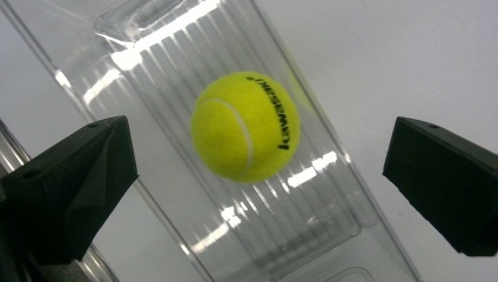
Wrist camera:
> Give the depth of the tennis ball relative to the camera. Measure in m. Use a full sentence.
The camera sees the tennis ball at a depth of 0.128 metres.
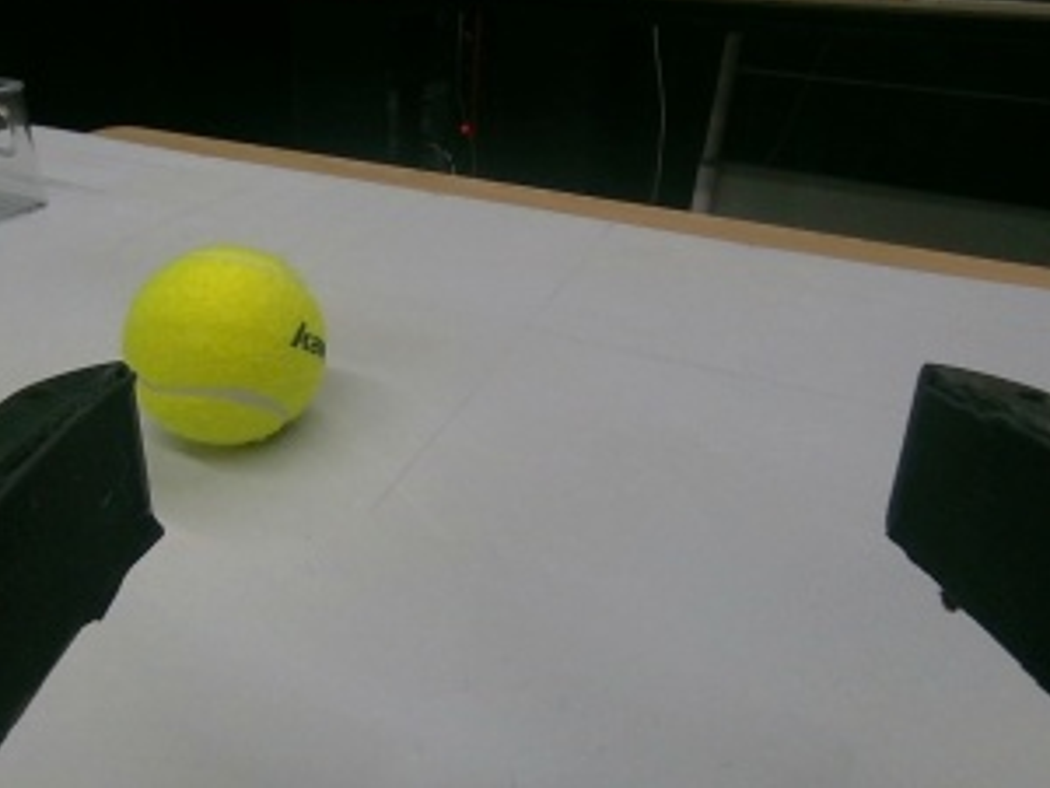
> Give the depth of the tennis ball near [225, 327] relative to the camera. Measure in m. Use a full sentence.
The camera sees the tennis ball near [225, 327] at a depth of 0.225 metres.
